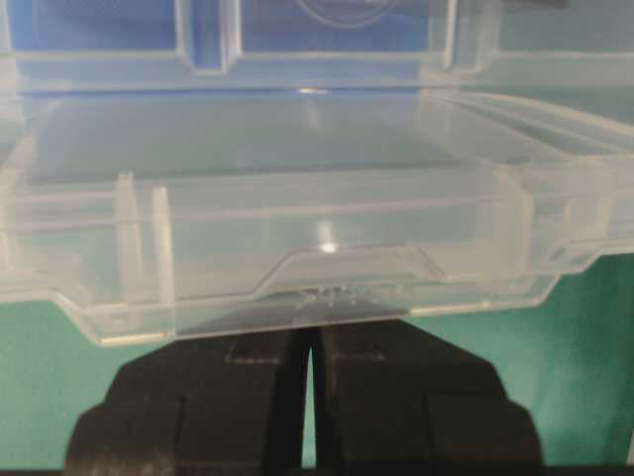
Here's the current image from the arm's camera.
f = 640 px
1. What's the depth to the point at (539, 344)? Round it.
Close to 33 cm.
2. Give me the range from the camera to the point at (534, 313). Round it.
Roughly 33 cm from the viewpoint.
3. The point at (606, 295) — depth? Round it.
I'd say 33 cm.
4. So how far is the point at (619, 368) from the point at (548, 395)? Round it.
It comes to 4 cm.
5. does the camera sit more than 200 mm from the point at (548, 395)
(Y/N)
Y
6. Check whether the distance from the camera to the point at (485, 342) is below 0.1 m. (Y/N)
N
